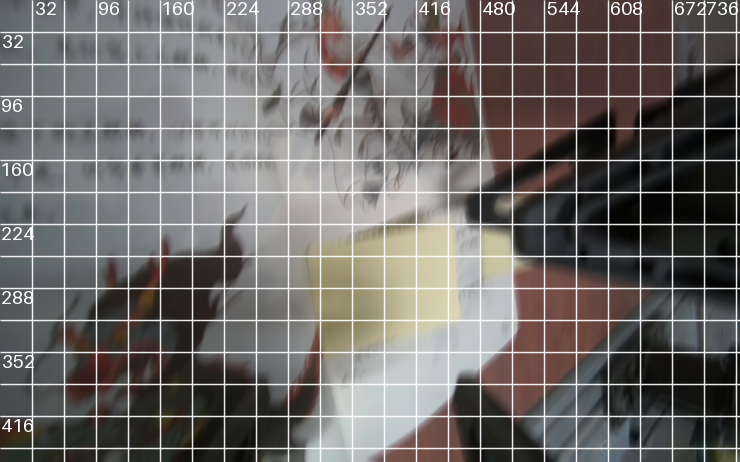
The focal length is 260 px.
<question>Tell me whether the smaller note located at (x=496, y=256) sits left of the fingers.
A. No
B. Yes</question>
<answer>A</answer>
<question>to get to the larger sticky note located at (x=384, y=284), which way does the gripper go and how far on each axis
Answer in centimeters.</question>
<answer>Right 1.0 centimeters, then up 0.4 centimeters, then forward 4.8 centimeters.</answer>
